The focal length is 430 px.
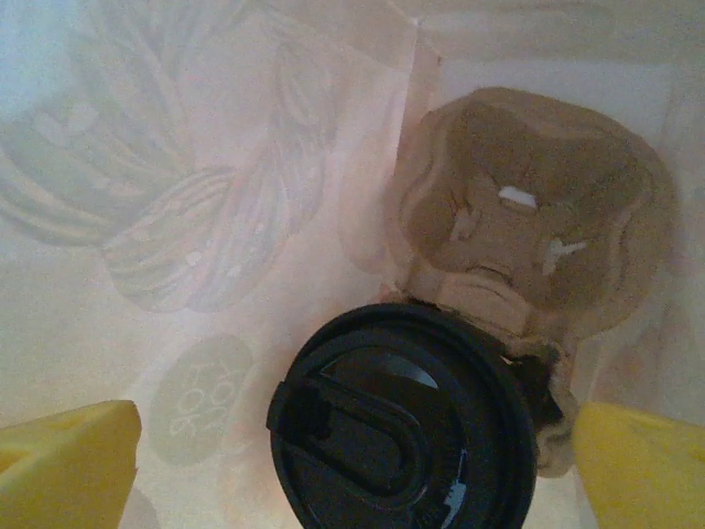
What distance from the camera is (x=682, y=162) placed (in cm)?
22.6

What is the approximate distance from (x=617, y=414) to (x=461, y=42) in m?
0.213

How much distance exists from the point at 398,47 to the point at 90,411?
0.228m

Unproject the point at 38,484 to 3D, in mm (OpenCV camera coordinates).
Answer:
(-49, 34, 65)

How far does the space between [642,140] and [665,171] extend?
0.020 meters

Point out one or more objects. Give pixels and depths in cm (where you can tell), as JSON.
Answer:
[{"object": "takeout coffee", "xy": [402, 424]}, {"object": "bag", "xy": [198, 220]}, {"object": "brown cardboard cup carrier", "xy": [541, 209], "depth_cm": 25.6}]

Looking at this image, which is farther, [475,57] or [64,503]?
[475,57]

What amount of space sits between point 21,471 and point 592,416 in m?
0.101

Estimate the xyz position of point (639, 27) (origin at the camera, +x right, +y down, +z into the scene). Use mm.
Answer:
(142, -118, 215)

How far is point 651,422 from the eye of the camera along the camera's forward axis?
3.15 inches

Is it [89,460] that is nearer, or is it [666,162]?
[89,460]

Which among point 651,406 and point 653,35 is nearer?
point 653,35

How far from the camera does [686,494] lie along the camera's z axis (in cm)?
6.3

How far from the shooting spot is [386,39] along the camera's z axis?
0.238 metres

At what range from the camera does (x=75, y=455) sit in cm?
7.3

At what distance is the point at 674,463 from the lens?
0.066 m

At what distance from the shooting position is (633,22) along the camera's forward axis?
21.4cm

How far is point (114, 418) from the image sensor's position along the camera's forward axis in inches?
3.32
